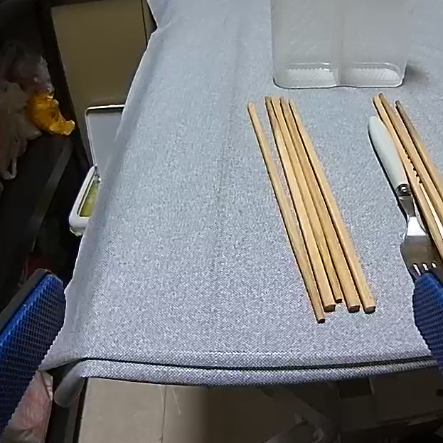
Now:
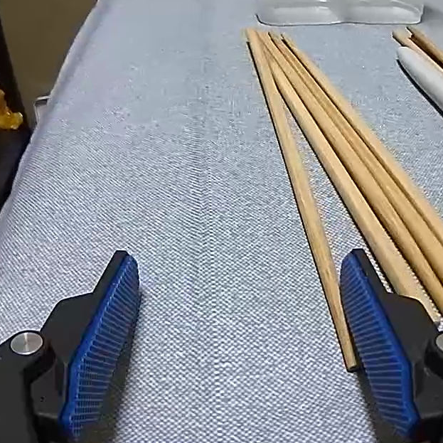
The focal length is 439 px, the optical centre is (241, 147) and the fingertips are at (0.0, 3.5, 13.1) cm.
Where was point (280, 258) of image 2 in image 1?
[259, 262]
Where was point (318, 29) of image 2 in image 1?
[318, 93]
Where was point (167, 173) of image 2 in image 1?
[201, 209]
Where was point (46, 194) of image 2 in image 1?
[129, 219]
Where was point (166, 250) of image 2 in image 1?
[198, 254]
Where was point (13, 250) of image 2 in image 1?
[111, 251]
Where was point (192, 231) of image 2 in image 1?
[213, 244]
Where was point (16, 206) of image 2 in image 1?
[108, 225]
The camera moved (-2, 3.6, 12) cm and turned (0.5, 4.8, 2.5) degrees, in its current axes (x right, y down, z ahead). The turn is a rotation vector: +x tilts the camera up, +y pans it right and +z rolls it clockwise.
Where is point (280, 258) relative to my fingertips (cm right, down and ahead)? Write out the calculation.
In image 1: (259, 262)
Lens distortion: small
With the camera's turn undone = (259, 262) rotated by (-0.5, -4.8, -2.5) degrees = (227, 266)
Disparity in x = 227 − 280 = -53 px
Pixels from centre = 227 − 241 = -14 px
Depth = (focal length × move right − pixels from centre × move ahead) ÷ disparity = (439 × (-2) − (-14) × 12) ÷ (-53) = (-878 − (-168)) ÷ (-53) = -710 ÷ (-53) = 13.4 cm
Right of the camera = (x − centre x) × depth ÷ focal length = (280 − 241) × 13.4 ÷ 439 = 1.2 cm
Down from the camera = (y − centre y) × depth ÷ focal length = (258 − 147) × 13.4 ÷ 439 = 3.4 cm
Offset = (right, down, depth) − fingertips = (1.2, 3.4, 13.4) − (0.0, 3.5, 13.1) = (1.2, -0.1, 0.3) cm
If I closed now, would that point be between the fingertips? yes
